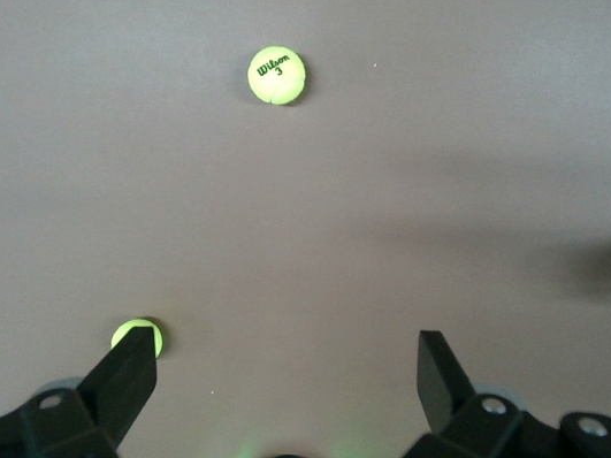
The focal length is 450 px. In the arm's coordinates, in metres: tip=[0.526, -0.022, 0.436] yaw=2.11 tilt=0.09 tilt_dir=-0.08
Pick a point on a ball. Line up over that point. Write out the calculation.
Ball: at (277, 75)
Spot straight below the gripper: (324, 181)
Gap right in the image ≈ -0.050 m
Gap up in the image ≈ 0.134 m
Image right, in the arm's axes = (cos(yaw), sin(yaw)) = (cos(2.11), sin(2.11)) = (-0.513, 0.858)
Image up, in the arm's axes = (-sin(yaw), cos(yaw)) = (-0.858, -0.513)
Move = gap right × image right + gap up × image up = -0.050 × (-0.513, 0.858) + 0.134 × (-0.858, -0.513) = (-0.089, -0.112) m
Target = tip + move = (0.526, -0.022) + (-0.089, -0.112) = (0.437, -0.134) m
Length of the move = √((-0.089)² + (-0.112)²) = 0.143 m
Lined up before the move (within 0.02 m)? 0.143 ≥ 0.02, so no
